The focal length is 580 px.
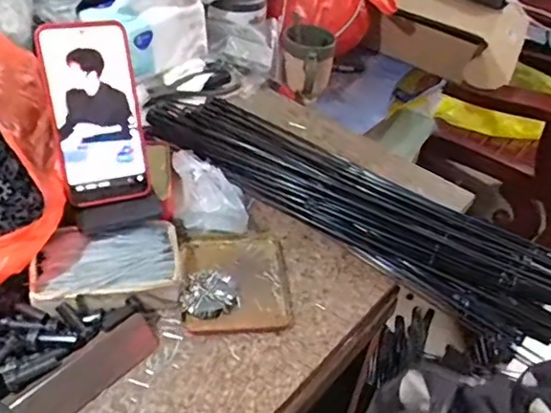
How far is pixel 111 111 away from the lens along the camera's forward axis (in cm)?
55.3

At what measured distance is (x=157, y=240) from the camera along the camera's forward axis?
0.579 m

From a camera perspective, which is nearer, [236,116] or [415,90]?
[236,116]

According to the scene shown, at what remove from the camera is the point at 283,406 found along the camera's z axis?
0.497 meters

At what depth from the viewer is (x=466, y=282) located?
582mm

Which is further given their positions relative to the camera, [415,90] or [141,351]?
[415,90]

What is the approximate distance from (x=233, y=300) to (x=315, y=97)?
19.48 inches

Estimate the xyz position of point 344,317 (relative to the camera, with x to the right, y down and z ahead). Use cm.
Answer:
(6.8, 11.0, 57.1)

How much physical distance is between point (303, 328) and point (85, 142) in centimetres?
26.8

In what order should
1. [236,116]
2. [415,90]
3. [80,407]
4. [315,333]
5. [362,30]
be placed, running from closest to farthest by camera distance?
[80,407] → [315,333] → [236,116] → [362,30] → [415,90]

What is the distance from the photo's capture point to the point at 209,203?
2.006 feet

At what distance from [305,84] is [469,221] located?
15.93 inches

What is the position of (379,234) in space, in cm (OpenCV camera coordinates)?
(11.2, 3.0, 62.2)

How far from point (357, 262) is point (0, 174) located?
1.183ft

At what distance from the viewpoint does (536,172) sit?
1511 mm

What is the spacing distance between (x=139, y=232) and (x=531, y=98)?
1.046m

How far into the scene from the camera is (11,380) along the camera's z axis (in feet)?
1.516

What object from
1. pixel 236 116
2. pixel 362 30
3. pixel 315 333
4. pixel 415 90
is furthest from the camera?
pixel 415 90

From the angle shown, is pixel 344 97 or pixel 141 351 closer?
pixel 141 351

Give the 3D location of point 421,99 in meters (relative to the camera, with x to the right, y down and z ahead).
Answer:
(0.322, -0.236, 1.273)

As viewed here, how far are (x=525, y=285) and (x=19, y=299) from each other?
46.9cm

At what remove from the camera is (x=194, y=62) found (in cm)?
85.2

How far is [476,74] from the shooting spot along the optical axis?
1.064 m
